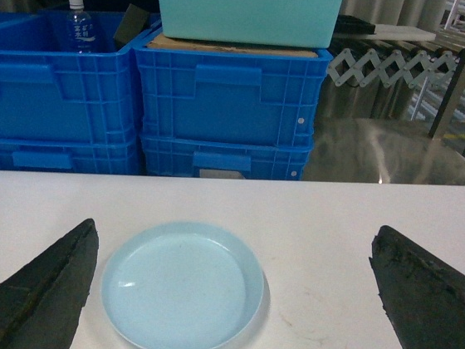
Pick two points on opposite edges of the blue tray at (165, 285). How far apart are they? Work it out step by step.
True span ≈ 18.7 cm
Edge pixels: (101, 285), (266, 285)
Span in the image = 266 − 101 = 165 px
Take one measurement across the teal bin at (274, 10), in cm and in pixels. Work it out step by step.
True span ≈ 29.7 cm
Edge pixels: (160, 4), (338, 14)
Span in the image = √((338 − 160)² + (14 − 4)²) = 178 px
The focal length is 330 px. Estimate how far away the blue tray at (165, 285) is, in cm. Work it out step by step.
Depth = focal length × true span ÷ span in the image = 330 × 18.7 ÷ 165 = 37.4 cm
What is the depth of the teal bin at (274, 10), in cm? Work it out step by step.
Depth = focal length × true span ÷ span in the image = 330 × 29.7 ÷ 178 = 55.1 cm
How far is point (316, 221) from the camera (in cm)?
49.4
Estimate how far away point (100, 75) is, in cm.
51.0
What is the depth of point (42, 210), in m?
0.50
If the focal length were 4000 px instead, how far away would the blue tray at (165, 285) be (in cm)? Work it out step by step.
Depth = focal length × true span ÷ span in the image = 4000 × 18.7 ÷ 165 = 453.3 cm
